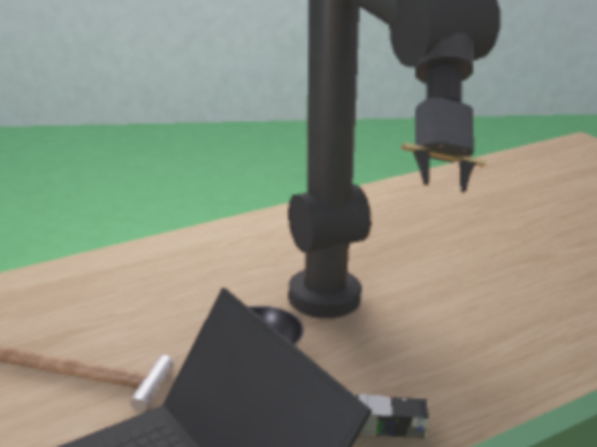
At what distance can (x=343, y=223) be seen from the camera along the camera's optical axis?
51.72 inches

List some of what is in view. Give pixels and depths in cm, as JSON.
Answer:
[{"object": "hammer", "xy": [83, 369], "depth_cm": 118.4}]

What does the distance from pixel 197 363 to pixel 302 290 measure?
336 mm

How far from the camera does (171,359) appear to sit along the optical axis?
121.3 cm

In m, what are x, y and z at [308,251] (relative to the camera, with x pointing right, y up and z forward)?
(0.016, -0.049, 1.325)

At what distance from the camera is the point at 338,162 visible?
1.282m

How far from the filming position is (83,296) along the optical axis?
1.416 m

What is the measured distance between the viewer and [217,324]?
3.595 feet

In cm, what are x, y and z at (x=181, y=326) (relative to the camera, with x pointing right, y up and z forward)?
(-20.3, -17.8, 133.7)

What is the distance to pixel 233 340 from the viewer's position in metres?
1.064

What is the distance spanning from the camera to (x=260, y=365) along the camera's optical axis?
1.016 m

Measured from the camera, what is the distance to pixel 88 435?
106.3 centimetres
